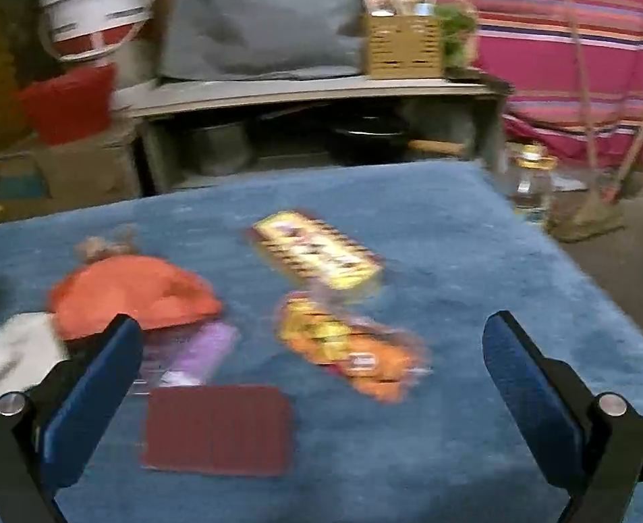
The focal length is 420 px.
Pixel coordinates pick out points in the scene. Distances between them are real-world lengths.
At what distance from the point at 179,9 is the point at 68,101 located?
13.43 inches

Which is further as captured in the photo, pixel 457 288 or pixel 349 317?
pixel 457 288

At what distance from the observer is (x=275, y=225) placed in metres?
0.376

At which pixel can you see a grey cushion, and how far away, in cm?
[264,1], 69.1 cm

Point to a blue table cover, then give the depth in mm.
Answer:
(378, 515), 184 mm

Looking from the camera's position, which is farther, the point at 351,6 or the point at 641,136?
the point at 641,136

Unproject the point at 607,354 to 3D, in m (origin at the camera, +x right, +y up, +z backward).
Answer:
(0.201, -0.073, -0.240)

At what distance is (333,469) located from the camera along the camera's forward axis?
209 millimetres

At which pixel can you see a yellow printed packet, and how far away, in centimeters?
(318, 249), 34.6 centimeters

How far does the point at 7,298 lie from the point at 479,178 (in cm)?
54.4

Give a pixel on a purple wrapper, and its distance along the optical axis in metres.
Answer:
(203, 353), 0.276 metres

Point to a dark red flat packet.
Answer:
(218, 430)

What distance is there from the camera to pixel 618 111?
1171 millimetres

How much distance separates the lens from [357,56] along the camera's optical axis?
0.759 metres

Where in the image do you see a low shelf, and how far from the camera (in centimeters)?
(311, 89), 70.6 centimeters

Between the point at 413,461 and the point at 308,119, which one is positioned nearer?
the point at 413,461

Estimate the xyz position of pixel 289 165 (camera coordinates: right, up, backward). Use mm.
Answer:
(-72, 214, -915)

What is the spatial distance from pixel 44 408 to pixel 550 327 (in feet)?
0.988

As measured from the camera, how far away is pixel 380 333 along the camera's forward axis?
25.9cm

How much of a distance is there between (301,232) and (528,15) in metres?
1.170

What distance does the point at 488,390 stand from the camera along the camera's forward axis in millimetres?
240

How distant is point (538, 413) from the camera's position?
8.0cm

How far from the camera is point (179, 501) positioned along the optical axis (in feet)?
0.630
